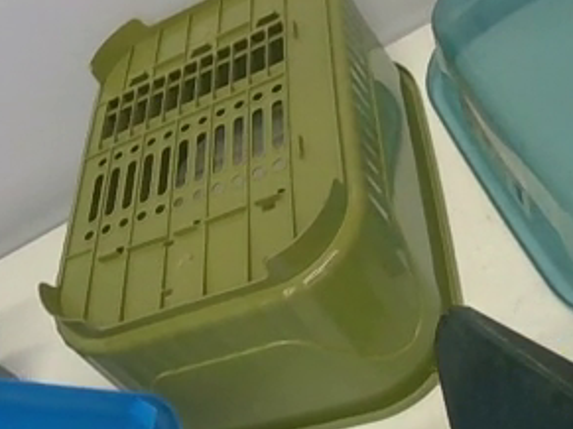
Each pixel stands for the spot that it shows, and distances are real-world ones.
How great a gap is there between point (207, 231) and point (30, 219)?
1.450ft

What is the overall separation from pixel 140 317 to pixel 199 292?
1.67 inches

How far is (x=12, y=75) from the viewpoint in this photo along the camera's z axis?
0.74 metres

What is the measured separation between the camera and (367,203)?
465mm

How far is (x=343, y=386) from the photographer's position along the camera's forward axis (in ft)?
1.68

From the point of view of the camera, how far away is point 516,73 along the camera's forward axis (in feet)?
2.00

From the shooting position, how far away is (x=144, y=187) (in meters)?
0.56

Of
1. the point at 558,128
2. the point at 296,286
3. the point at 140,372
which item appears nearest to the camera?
the point at 296,286

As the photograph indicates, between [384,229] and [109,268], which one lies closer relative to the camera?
[384,229]

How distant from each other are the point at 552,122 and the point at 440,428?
22.6 cm

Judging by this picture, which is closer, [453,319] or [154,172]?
[453,319]

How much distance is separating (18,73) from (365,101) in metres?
0.38

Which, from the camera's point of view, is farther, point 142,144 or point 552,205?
point 142,144

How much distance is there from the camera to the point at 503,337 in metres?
0.12

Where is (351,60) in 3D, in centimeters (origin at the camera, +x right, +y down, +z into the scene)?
(4.5, -11.0, 55.5)

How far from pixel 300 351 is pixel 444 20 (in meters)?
0.32

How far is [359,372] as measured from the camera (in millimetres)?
504

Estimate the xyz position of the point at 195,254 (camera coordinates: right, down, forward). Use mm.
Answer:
(-60, 26, 496)

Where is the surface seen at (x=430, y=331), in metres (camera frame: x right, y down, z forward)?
(0.096, 0.080, 0.527)

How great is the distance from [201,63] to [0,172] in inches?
12.48

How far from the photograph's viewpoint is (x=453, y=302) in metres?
0.55

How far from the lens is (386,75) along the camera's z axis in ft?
2.13

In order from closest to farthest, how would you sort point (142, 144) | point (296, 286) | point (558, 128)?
point (296, 286), point (558, 128), point (142, 144)
